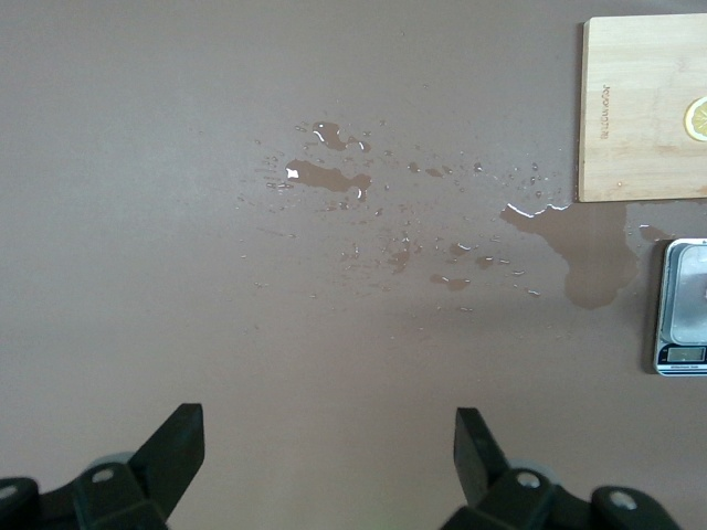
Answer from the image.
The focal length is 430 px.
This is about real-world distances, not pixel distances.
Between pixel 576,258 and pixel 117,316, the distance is 26.2 in.
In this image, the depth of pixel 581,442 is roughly 26.0 in.
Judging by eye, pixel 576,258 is 24.3 in from the camera.
